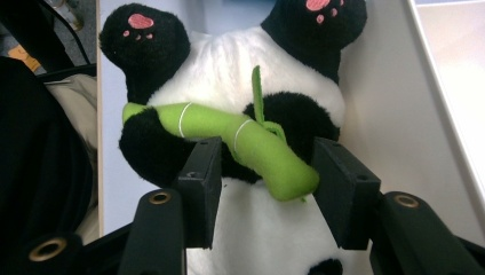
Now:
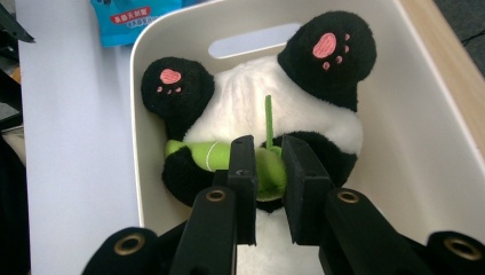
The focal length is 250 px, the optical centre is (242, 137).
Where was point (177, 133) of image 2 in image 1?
moved
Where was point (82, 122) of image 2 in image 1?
hidden
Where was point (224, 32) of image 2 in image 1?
out of view
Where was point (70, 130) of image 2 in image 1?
hidden
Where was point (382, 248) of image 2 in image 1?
on the gripper
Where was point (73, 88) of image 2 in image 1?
hidden
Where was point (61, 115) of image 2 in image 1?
hidden
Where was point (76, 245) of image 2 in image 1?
hidden
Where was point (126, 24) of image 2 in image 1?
out of view
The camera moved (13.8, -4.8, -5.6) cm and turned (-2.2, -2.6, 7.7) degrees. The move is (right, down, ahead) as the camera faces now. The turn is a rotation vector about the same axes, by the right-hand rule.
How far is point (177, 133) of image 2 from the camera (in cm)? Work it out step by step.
Same point in image 1: it moved, so can't triangulate
Estimated depth ≈ 16.6 cm
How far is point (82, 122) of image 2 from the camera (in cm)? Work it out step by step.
Same point in image 1: hidden, so can't triangulate
Estimated depth ≈ 32.0 cm
